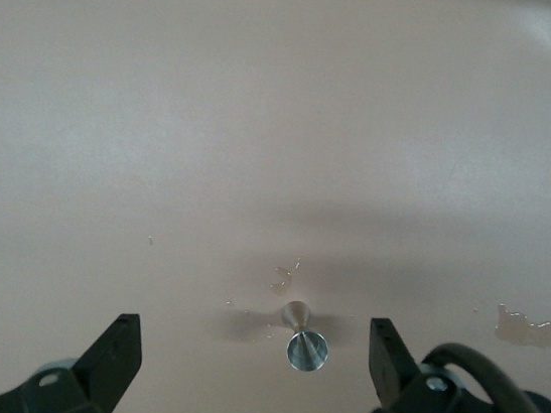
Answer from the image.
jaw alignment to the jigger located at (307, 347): right by 0.04 m / down by 0.15 m
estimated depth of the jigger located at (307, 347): 0.46 m
